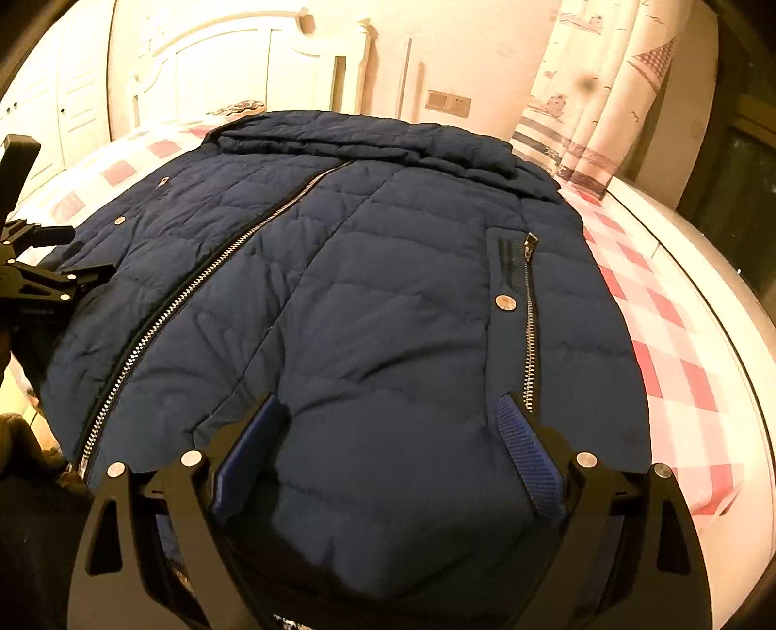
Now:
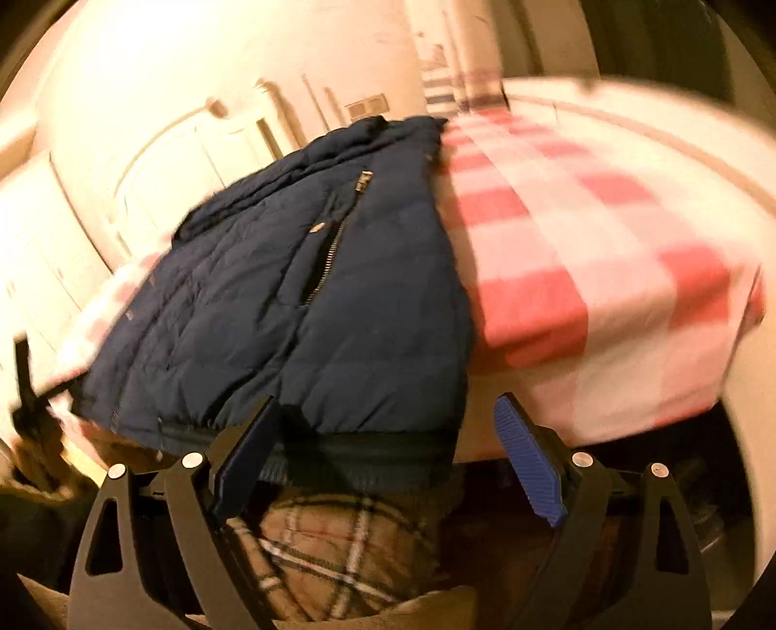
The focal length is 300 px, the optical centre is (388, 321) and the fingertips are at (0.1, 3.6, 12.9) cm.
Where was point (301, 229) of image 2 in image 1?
[483, 292]
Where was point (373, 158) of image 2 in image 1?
[524, 209]
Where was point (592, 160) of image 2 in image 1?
[686, 339]
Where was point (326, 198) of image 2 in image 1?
[484, 239]
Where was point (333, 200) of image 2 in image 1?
[500, 253]
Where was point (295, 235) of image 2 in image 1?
[476, 297]
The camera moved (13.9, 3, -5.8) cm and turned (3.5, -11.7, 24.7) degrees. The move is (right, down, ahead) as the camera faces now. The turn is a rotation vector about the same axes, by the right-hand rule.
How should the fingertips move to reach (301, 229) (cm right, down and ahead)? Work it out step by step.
Match in image 1: (483, 292)
Lens distortion: small
Corrected for the turn = (483, 292) rotated by (-3.5, 11.7, -24.7) degrees = (534, 255)
Parallax in x = 534 - 301 = 233 px
Pixels from centre = 534 - 388 = 146 px
Depth = (focal length · move right - pixels from centre · move ahead) / parallax = (300 · 13.9 - 146 · (-5.8)) / 233 = (4170 - (-846.8)) / 233 = 5016.8 / 233 = 21.5 cm
Right of the camera ≈ -6.7 cm
Down from the camera ≈ -7.0 cm
From the fingertips = (right, down, depth) - fingertips = (-6.7, -7.0, 21.5) - (0.1, 3.6, 12.9) = (-6.8, -10.6, 8.6) cm
Is that point where the fingertips would close? no
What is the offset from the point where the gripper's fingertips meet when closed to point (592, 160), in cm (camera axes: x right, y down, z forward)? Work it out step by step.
Match in image 1: (686, 339)
Lens distortion: too large to triangulate
Estimated depth ≈ 18.3 cm
Right of the camera ≈ 17.3 cm
Down from the camera ≈ -13.8 cm
From the fingertips = (right, down, depth) - fingertips = (17.3, -13.8, 18.3) - (0.1, 3.6, 12.9) = (17.2, -17.4, 5.4) cm
Is that point where the fingertips would close? no
